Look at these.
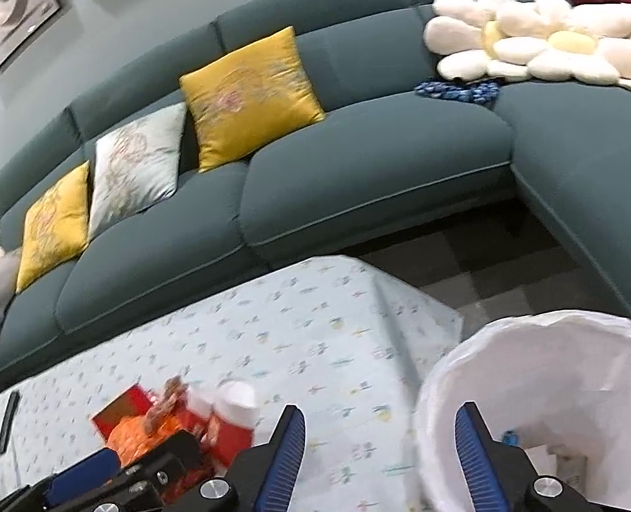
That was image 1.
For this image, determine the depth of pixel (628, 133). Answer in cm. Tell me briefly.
Depth: 59.6 cm.

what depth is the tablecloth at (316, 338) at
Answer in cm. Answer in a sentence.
It's about 43.3 cm away.

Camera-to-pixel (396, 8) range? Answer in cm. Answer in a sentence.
Pixel (396, 8) sits about 121.7 cm away.

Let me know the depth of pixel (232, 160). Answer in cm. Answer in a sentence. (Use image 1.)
It's roughly 121.3 cm from the lens.

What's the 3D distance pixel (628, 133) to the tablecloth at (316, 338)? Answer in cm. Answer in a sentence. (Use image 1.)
It comes to 77.8 cm.

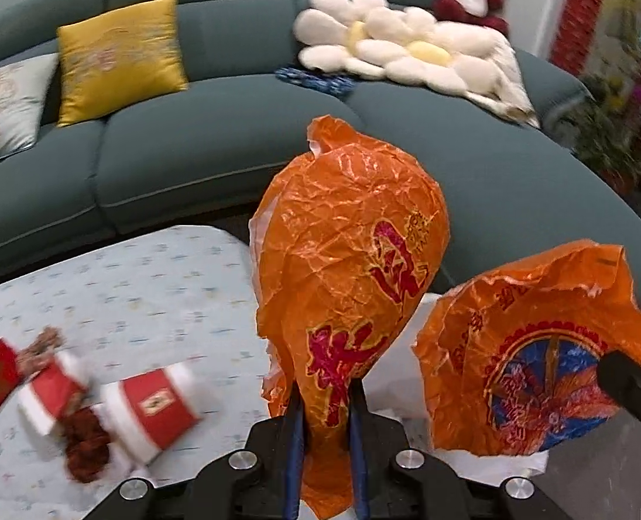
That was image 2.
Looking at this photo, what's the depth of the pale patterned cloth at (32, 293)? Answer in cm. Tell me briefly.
Looks like 39.0 cm.

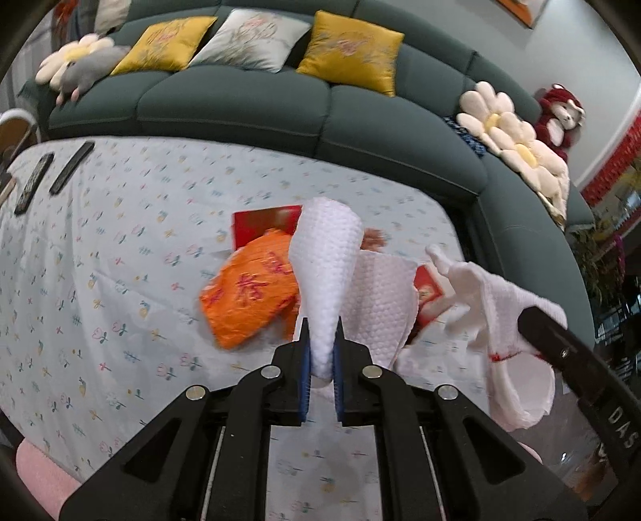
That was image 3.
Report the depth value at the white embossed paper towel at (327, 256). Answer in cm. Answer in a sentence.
The depth is 11.9 cm.

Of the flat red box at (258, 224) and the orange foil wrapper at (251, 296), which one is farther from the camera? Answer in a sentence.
The flat red box is further.

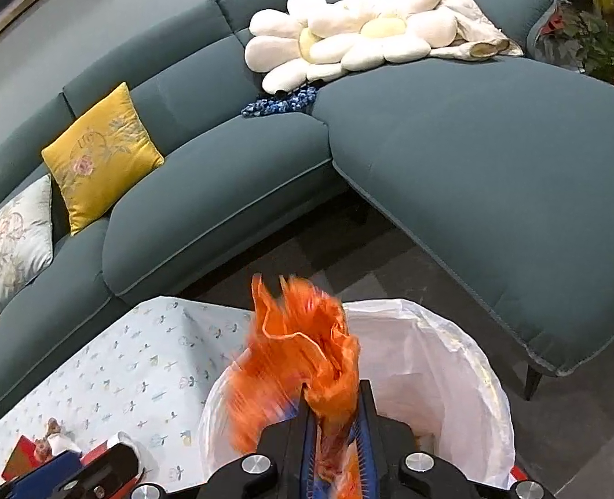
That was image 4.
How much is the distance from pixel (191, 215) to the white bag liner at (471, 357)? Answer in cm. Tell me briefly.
Close to 76.1 cm.

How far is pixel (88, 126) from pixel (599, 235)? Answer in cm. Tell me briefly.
Straight line: 143.0 cm.

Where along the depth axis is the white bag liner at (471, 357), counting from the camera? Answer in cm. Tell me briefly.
Roughly 25.4 cm from the viewpoint.

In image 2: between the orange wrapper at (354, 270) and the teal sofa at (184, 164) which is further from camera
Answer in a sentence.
The teal sofa sits farther back.

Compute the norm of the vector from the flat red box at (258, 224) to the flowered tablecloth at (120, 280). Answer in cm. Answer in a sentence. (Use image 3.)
It's about 19.5 cm.

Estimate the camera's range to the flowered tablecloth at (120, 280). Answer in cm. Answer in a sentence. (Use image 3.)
It's roughly 22.8 cm from the lens.

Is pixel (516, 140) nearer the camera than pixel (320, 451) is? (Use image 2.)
no

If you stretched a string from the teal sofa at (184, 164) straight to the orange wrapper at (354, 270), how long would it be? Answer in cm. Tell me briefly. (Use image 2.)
About 79.4 cm.

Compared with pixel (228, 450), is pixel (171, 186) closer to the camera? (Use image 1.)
no

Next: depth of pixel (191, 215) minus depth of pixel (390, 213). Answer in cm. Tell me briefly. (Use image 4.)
Something like 19.1 cm.

